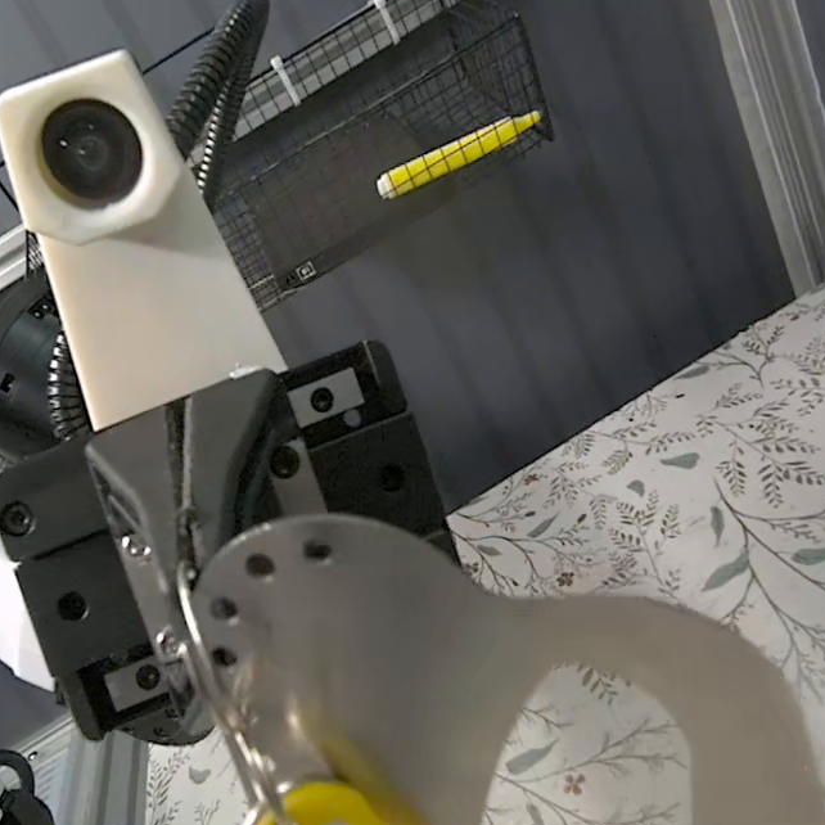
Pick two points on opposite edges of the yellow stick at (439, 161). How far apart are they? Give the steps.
Real size ~ 11.9 cm
Edge pixels: (378, 189), (540, 117)
Size in pixels = sqrt((540 - 378)**2 + (189 - 117)**2) = 177 px
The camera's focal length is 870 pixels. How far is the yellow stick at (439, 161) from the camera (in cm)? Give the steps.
Distance = focal length * real size / size in pixels = 870 * 11.9 / 177 = 58.5 cm
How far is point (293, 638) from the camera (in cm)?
11.5
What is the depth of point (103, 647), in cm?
20.5
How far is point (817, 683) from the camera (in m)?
0.470
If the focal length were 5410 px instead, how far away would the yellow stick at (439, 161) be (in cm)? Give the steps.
Distance = focal length * real size / size in pixels = 5410 * 11.9 / 177 = 363.7 cm
